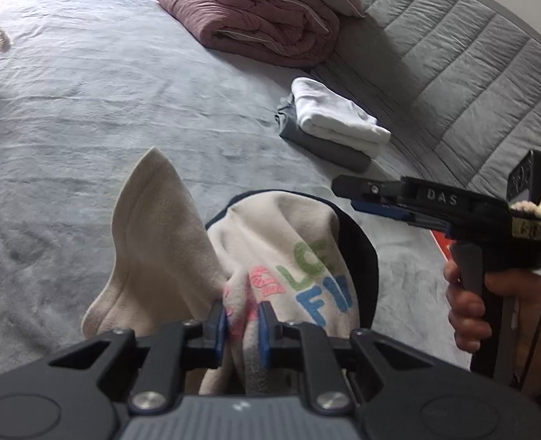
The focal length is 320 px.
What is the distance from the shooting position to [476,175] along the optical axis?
0.709 meters

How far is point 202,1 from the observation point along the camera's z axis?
0.794m

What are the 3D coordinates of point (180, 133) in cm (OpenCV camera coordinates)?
(-12.3, -12.2, 41.6)

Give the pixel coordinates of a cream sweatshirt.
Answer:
(274, 240)

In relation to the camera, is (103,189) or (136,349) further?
(103,189)

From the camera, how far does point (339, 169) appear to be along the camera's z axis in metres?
0.584

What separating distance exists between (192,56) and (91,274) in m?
0.632

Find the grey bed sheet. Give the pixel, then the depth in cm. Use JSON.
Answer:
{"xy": [84, 98], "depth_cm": 37.1}

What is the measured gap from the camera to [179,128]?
1.388 feet

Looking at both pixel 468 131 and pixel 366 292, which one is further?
pixel 468 131

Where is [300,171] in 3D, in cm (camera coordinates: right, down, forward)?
(4.8, -7.7, 49.4)

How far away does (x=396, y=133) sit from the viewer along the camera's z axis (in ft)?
2.853

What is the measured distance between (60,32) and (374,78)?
918 millimetres

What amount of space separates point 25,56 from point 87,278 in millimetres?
484

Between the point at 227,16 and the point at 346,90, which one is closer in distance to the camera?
the point at 227,16

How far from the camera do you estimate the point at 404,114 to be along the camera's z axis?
0.859 m

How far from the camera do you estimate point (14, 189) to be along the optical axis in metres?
0.222

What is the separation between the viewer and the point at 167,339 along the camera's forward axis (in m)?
0.085

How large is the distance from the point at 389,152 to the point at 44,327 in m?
0.818
